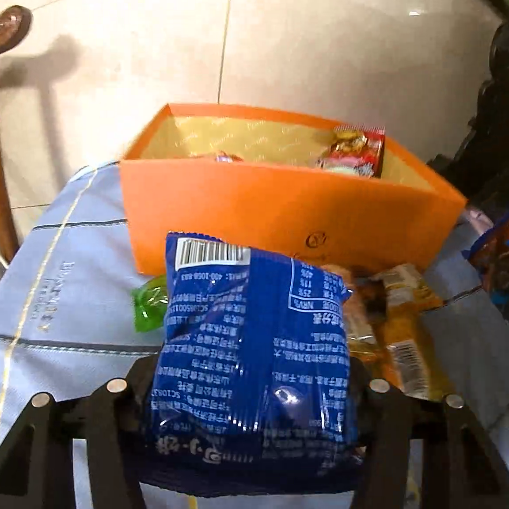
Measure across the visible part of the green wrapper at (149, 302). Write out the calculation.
Actual size ≈ 3.8 cm
Edges: (147, 281), (153, 330)
Size in pixels = √((153 - 147)² + (330 - 281)²) = 49 px
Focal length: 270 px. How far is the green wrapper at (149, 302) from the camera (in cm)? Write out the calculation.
Depth = focal length × actual size / size in pixels = 270 × 3.8 / 49 = 20.9 cm
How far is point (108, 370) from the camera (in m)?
0.17
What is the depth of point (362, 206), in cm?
21.0
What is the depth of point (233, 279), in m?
0.09
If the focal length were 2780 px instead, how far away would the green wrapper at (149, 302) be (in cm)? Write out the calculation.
Depth = focal length × actual size / size in pixels = 2780 × 3.8 / 49 = 215.6 cm
